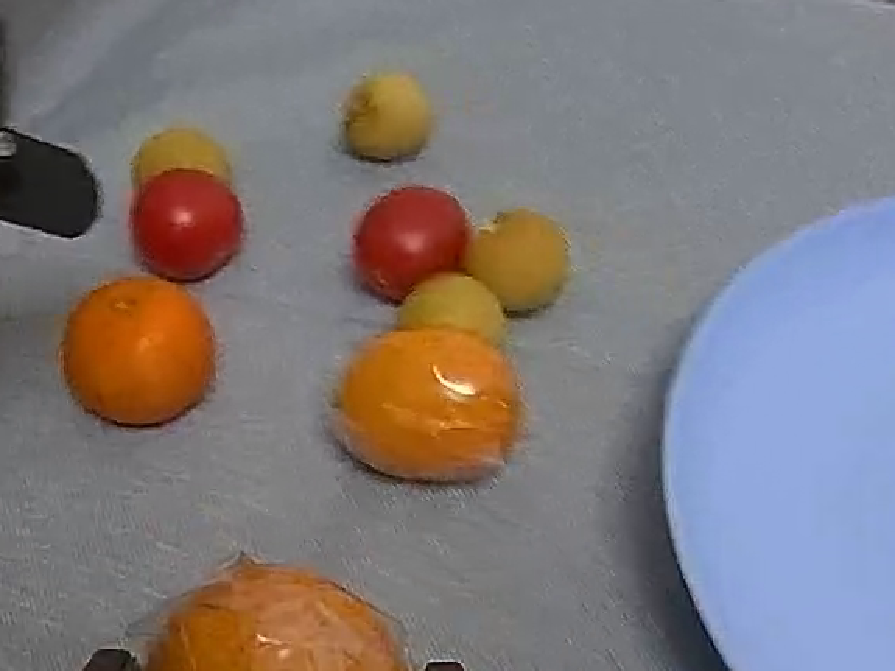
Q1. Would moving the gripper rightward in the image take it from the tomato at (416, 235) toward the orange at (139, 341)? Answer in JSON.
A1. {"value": "no"}

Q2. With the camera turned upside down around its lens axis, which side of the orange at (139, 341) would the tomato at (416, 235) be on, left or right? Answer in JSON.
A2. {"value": "left"}

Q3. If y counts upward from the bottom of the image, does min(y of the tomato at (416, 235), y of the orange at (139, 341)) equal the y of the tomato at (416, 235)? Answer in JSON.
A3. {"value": "no"}

